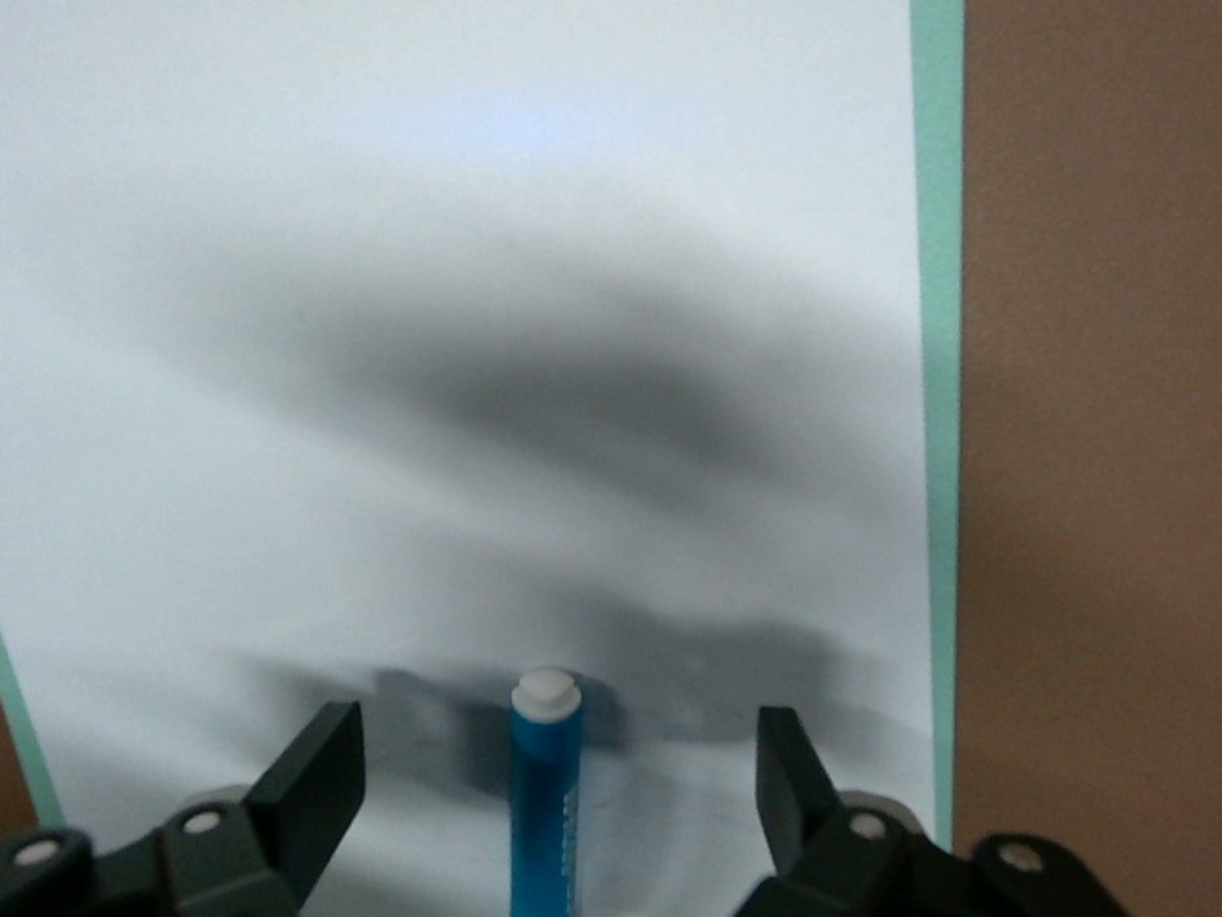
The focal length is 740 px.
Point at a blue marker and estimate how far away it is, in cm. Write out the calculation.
Location: (545, 805)
Opposite edges: (510, 792), (577, 792)
Apparent span = 577 - 510 = 67 px
True span ≈ 1.5 cm
Depth = focal length · true span / apparent span = 740 · 1.5 / 67 = 16.6 cm
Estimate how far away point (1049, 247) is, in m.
0.15
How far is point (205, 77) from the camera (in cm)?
14.1
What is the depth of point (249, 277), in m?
0.15
